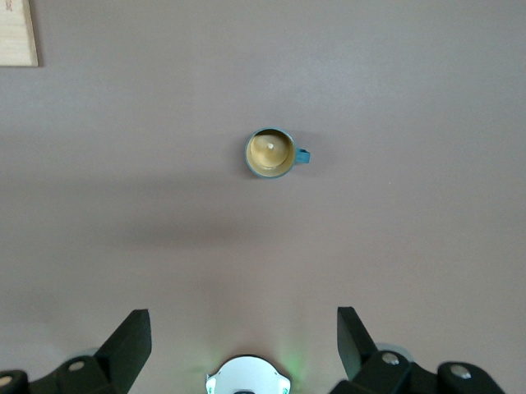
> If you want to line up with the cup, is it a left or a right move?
right
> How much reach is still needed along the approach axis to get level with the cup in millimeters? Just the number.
436
